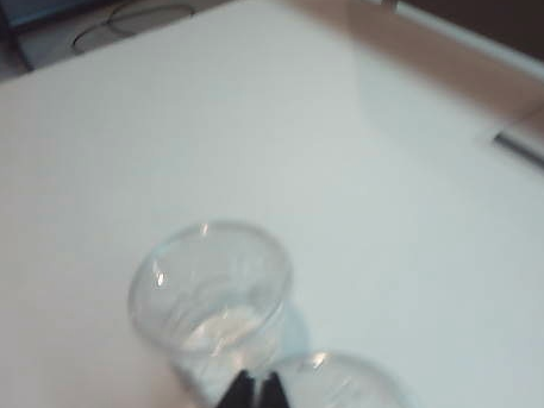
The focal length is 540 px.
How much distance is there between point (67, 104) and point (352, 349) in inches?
20.00

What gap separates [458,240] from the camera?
0.479m

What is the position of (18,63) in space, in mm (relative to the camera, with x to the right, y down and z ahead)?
(-1123, -626, 2483)

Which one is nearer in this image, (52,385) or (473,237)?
(52,385)

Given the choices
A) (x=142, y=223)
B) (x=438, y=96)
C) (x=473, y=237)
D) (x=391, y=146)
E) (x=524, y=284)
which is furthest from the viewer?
(x=438, y=96)

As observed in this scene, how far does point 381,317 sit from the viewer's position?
43.4 centimetres

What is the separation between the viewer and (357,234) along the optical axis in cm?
49.8

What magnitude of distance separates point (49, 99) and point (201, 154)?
261 millimetres

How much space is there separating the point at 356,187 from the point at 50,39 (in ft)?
8.052

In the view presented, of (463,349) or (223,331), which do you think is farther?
(463,349)

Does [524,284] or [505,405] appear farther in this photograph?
[524,284]

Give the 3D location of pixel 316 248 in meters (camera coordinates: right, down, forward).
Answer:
(0.040, 0.040, 0.494)

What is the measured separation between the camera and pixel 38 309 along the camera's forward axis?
0.481 metres

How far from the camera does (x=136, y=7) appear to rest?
9.109 feet

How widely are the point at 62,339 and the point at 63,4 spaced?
2.635 metres

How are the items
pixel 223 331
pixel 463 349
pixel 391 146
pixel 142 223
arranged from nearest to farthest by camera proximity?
pixel 223 331 < pixel 463 349 < pixel 142 223 < pixel 391 146

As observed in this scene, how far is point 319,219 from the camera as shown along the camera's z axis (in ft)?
1.704

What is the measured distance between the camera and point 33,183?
0.609 m

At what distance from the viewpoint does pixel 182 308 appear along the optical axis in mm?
314

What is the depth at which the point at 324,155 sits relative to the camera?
0.587 metres

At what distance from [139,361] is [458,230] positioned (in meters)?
0.295

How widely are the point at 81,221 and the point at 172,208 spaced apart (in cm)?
8.9

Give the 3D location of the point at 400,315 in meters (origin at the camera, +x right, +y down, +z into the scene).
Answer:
(0.103, 0.090, 0.432)
